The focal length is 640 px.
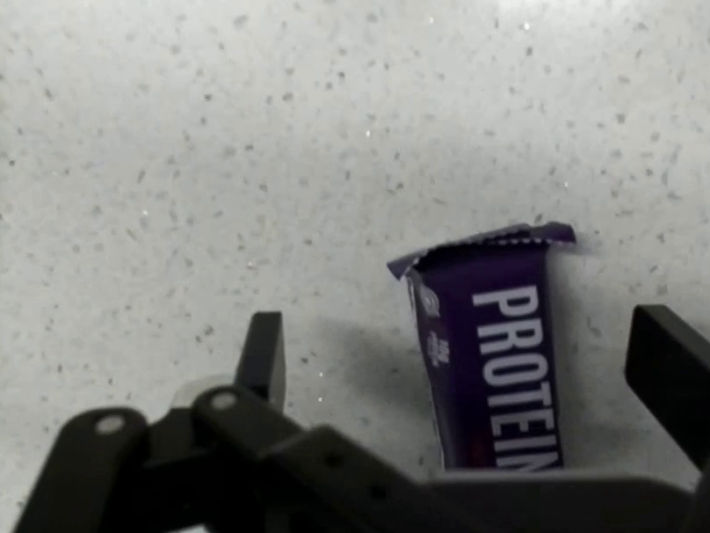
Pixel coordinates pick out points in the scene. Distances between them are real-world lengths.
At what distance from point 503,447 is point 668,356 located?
57 mm

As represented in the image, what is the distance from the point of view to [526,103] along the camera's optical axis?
0.180 m

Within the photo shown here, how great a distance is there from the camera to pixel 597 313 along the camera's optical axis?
0.627 ft

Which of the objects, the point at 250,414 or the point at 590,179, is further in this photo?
the point at 590,179

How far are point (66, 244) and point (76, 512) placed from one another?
0.130 metres

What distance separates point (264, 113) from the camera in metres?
0.185

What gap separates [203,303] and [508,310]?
91 mm

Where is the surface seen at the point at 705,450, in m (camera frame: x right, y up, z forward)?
(0.069, -0.037, 0.130)

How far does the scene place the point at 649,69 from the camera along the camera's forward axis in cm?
17.7

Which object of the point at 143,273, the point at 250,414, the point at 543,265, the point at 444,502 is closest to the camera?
the point at 444,502

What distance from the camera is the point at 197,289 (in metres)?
0.197

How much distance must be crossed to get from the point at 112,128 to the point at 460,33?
4.11 inches

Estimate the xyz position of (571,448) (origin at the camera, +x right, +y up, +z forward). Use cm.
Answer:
(6.6, -5.6, 20.0)

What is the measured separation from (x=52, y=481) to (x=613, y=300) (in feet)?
0.513

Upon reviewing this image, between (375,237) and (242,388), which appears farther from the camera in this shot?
(375,237)

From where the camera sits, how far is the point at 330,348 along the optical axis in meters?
0.198

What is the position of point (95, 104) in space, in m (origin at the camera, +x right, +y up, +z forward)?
(-0.077, 0.048, 0.187)

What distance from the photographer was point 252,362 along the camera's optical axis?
131 millimetres

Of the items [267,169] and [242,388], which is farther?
[267,169]

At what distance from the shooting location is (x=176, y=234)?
19.4 centimetres

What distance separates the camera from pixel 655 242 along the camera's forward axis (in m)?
0.186

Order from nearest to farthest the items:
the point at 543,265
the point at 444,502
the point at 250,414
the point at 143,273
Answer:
1. the point at 444,502
2. the point at 250,414
3. the point at 543,265
4. the point at 143,273

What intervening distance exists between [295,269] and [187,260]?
0.034 m
